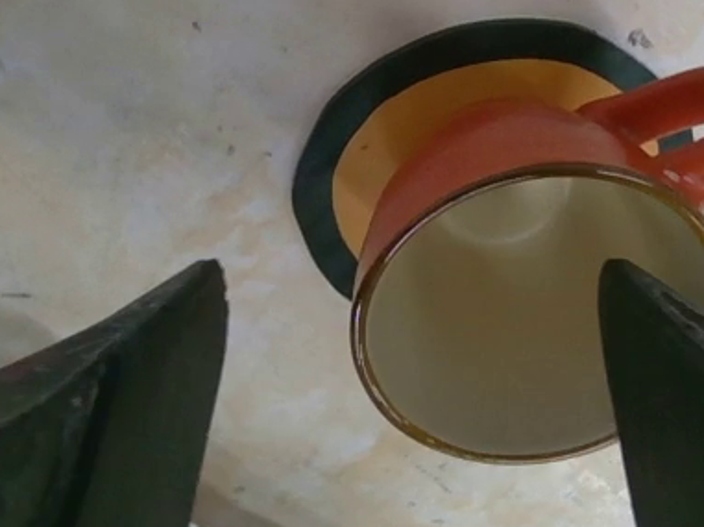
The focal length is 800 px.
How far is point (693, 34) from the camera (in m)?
0.173
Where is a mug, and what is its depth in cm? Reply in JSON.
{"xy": [485, 379], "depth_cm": 15.1}
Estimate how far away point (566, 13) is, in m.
0.169
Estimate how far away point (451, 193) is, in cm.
12.1
